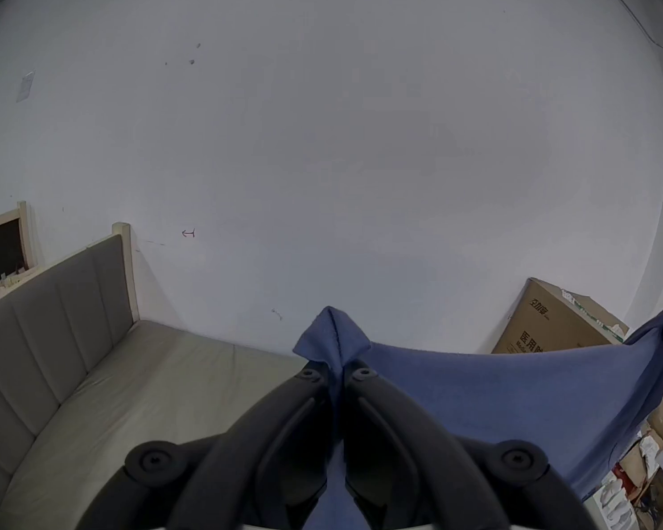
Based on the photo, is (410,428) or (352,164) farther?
(352,164)

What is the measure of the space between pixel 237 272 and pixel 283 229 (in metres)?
0.216

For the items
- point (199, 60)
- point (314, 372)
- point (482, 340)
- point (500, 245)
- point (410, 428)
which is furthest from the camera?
point (482, 340)

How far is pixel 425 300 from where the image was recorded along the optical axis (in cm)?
84.1

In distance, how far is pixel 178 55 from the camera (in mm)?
519

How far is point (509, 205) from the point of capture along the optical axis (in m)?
0.710

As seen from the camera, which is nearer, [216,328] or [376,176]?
[376,176]

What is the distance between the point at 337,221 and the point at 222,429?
2.226 feet

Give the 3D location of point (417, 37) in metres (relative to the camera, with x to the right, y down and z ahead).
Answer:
(0.253, -0.669, 0.516)

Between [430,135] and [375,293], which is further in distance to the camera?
[375,293]

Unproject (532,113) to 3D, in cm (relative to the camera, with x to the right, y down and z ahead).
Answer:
(68.7, -51.2, 57.8)

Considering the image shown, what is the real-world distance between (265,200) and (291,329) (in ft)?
1.480

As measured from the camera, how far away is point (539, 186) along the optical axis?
67.7 centimetres

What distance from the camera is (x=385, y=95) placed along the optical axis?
596mm

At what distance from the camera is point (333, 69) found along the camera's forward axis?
568 millimetres

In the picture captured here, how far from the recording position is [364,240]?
76.0cm

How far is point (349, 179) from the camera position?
0.692 meters

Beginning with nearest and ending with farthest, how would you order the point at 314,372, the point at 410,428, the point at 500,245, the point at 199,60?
1. the point at 410,428
2. the point at 314,372
3. the point at 199,60
4. the point at 500,245

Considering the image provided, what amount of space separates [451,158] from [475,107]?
0.194m

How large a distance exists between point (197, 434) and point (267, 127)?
0.862 meters

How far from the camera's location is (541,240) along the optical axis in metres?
0.757

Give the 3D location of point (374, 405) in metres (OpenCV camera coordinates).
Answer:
(0.014, 0.046, 0.074)

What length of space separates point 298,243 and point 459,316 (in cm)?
65.1
